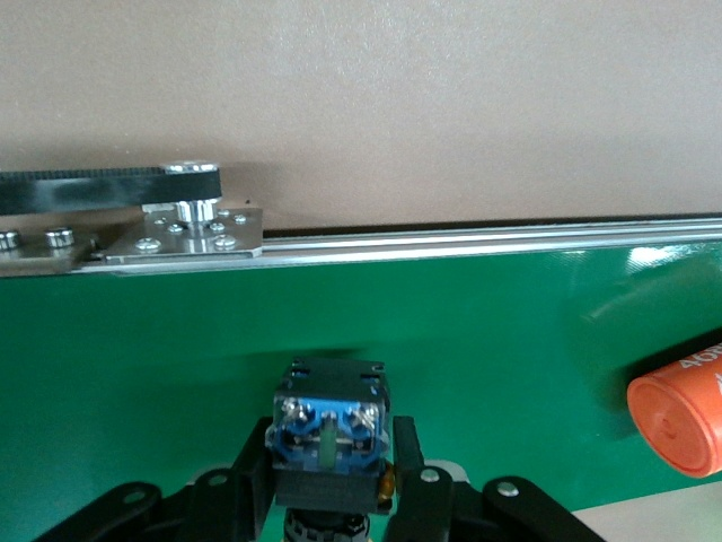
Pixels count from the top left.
Q: Who's closer to the camera, point <96, 325> or point <70, 18>?
[A] point <70, 18>
[B] point <96, 325>
A: B
Q: Tell me how far into the scene point <368, 185> sits, measured from the camera.
[A] 214 millimetres
[B] 563 millimetres
[C] 132 millimetres
[D] 347 millimetres
A: A
Q: How much more distant than point <292, 448> is point <78, 107>?
[A] 23 millimetres
[B] 46 millimetres
A: B
Q: How far off is point <274, 151> from whoever took this picture?
[A] 199 millimetres
[B] 44 millimetres
[C] 93 millimetres
[D] 422 millimetres
A: A
